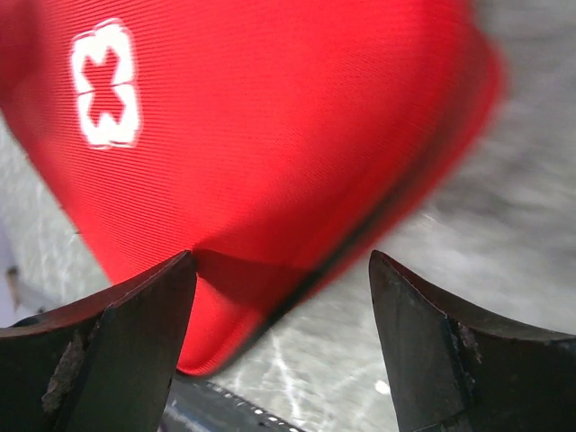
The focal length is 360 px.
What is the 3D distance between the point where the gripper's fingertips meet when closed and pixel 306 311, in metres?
0.118

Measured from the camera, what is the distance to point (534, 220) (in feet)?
0.528

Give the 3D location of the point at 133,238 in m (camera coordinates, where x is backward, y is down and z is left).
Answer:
(-0.180, 0.012, 0.083)

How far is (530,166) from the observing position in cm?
15.6

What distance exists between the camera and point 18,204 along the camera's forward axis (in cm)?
53.9

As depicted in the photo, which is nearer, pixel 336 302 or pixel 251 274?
pixel 251 274

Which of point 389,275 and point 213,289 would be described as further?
point 213,289

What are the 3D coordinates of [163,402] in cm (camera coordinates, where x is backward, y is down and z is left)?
(-11.3, 6.1, 4.3)

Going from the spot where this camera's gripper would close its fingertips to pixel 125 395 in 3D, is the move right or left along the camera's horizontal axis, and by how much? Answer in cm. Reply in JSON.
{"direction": "left", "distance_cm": 3.7}

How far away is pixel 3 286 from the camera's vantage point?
2.141ft

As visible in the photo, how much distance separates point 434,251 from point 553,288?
0.180ft

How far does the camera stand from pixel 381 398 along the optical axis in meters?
0.235

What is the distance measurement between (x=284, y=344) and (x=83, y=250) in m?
0.317

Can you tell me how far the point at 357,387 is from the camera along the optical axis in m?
0.245

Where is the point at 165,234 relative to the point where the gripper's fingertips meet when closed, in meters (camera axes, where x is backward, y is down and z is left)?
(-0.019, -0.009, 0.057)

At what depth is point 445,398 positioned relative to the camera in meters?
0.073

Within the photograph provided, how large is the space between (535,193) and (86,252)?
47.2 centimetres

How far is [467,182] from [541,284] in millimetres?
59

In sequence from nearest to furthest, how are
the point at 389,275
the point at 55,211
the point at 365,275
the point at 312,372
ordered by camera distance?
1. the point at 389,275
2. the point at 365,275
3. the point at 312,372
4. the point at 55,211

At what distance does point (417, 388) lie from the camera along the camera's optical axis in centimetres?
9.0

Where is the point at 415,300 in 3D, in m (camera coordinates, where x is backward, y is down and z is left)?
(-0.092, 0.022, -0.031)

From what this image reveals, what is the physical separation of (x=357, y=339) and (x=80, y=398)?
0.627ft

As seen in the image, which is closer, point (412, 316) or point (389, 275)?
point (412, 316)

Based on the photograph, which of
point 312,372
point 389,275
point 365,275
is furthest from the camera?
point 312,372

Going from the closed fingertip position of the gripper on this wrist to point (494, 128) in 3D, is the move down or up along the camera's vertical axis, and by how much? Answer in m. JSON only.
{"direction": "up", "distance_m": 0.058}

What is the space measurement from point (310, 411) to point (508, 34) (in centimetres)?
27.8

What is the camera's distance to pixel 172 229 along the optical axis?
16.5 centimetres
